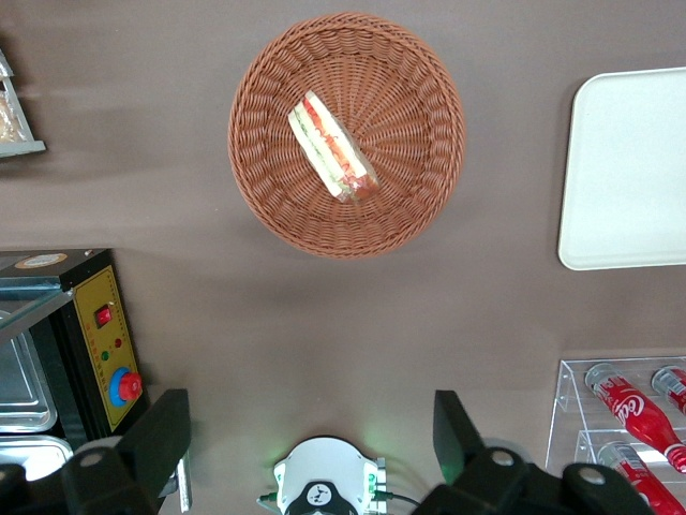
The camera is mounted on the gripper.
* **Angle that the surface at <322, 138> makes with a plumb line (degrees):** 47 degrees
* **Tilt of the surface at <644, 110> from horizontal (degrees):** 0 degrees
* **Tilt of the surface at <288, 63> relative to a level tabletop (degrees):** 61 degrees
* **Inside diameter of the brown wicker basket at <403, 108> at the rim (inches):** 10.7 inches
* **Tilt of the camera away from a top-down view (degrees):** 20 degrees
